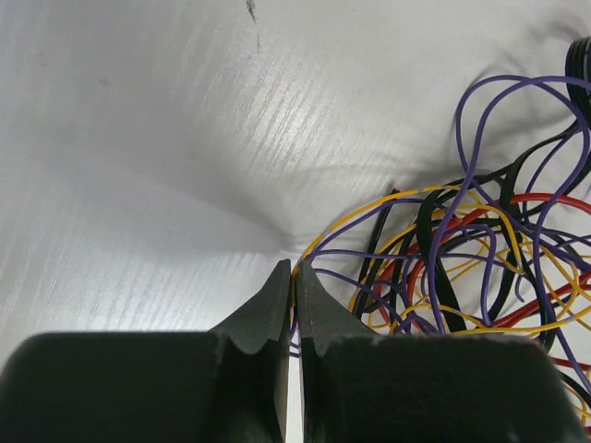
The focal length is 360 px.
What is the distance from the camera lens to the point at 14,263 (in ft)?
0.42

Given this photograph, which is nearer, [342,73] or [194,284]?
[342,73]

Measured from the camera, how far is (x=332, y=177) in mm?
149

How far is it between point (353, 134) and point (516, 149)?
0.281ft

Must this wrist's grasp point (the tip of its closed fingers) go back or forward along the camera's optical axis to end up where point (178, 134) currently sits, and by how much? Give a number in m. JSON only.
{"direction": "back", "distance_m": 0.026}

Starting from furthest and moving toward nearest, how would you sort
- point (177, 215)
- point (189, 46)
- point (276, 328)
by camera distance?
point (177, 215) → point (189, 46) → point (276, 328)

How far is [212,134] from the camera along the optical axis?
127mm

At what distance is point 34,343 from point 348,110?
0.12 meters

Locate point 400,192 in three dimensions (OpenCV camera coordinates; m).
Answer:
(0.044, -0.015, 0.156)

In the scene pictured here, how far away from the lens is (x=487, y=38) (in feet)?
0.46

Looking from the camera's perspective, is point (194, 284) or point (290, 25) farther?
point (194, 284)

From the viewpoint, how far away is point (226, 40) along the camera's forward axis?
0.376 feet

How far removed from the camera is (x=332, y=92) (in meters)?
0.13

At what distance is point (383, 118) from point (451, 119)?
0.106ft

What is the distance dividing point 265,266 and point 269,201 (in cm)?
3.1

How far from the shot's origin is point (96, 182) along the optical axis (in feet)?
0.40

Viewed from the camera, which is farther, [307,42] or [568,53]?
[568,53]

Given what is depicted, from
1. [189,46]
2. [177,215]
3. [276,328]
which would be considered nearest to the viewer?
[276,328]

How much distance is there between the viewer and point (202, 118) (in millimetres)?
123

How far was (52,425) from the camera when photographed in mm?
29

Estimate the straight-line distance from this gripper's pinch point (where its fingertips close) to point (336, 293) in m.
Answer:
0.04

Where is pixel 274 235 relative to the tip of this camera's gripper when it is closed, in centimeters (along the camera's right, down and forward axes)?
(-0.8, -1.4, 0.4)

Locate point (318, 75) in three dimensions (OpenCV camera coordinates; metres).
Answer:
(0.007, -0.054, 0.128)

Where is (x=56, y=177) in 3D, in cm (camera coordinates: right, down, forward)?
(-8.0, -1.6, 11.8)

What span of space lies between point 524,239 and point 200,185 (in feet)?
0.49

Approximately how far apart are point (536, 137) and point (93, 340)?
19.8 cm

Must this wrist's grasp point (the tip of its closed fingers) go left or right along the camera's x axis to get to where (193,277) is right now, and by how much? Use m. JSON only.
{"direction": "left", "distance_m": 0.042}
